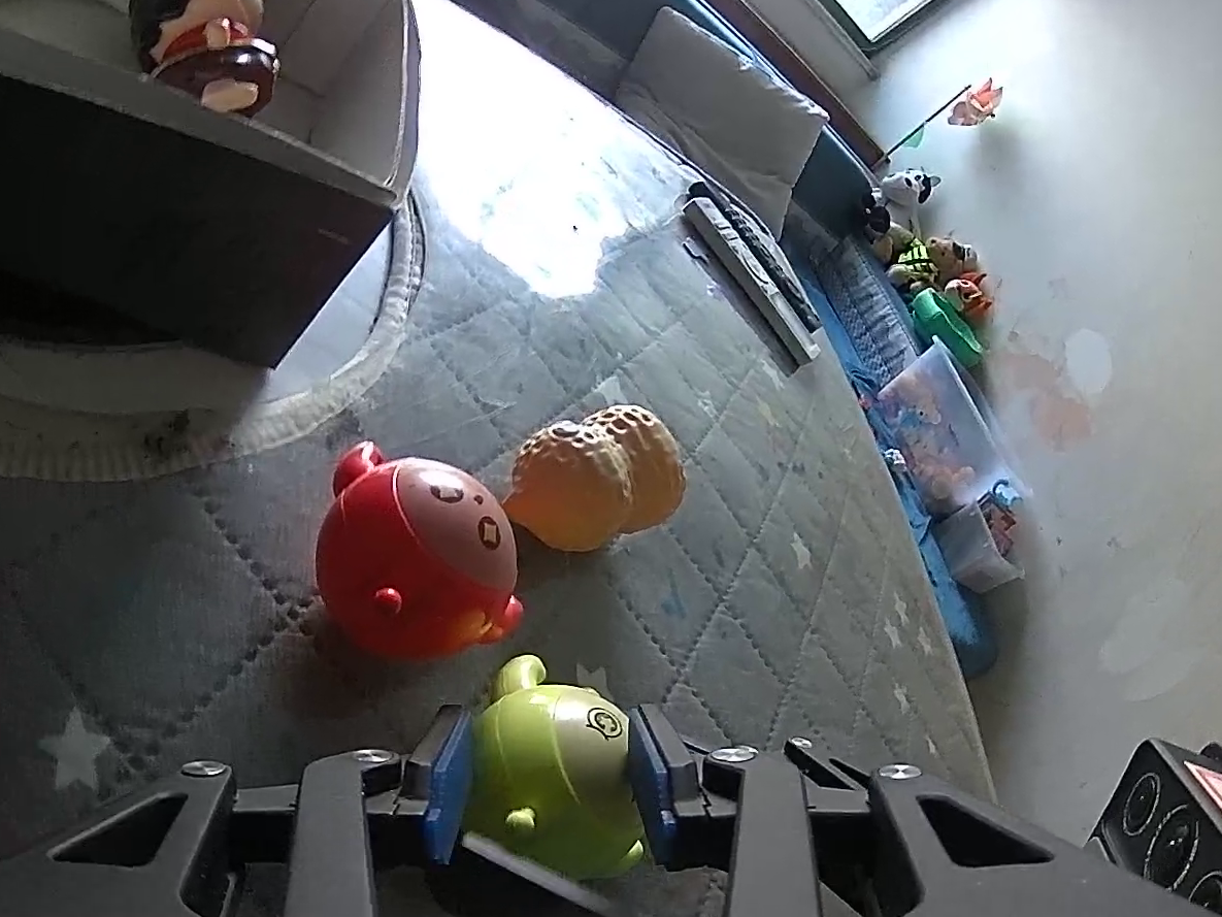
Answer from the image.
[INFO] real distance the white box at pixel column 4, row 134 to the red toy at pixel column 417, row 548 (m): 0.140
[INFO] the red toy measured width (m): 0.047
